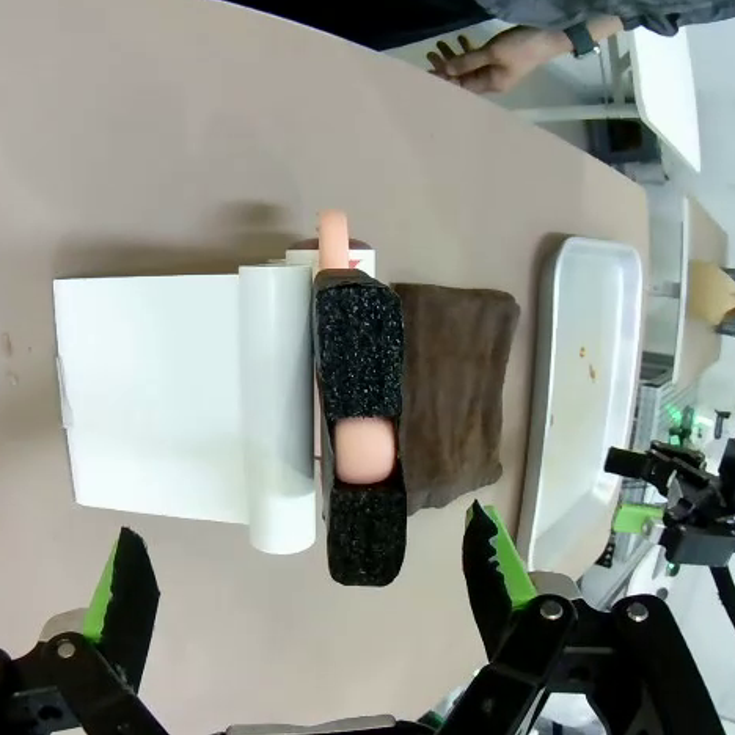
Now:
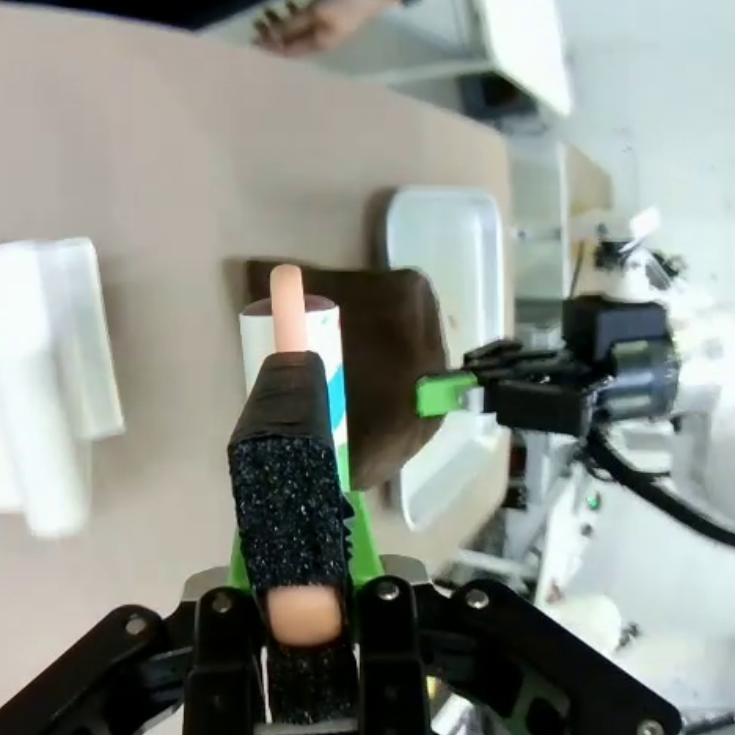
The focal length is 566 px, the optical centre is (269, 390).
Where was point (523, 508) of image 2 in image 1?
[608, 564]
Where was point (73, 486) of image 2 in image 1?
[309, 506]
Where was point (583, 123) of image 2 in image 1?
[704, 176]
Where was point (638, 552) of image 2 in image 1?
[708, 621]
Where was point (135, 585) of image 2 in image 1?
[290, 600]
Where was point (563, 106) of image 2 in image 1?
[694, 161]
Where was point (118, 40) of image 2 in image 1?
[341, 62]
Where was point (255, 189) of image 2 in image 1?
[447, 226]
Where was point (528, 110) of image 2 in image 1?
[651, 159]
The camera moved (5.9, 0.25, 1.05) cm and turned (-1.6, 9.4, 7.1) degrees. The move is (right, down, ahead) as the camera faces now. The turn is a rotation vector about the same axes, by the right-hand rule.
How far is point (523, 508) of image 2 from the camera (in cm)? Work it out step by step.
Same point in image 1: (608, 564)
Lens distortion: too large to triangulate
Depth by eye: about 197.5 cm
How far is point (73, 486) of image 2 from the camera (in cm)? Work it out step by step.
Same point in image 1: (309, 506)
Lens distortion: too large to triangulate
Depth by eye: about 20.2 cm
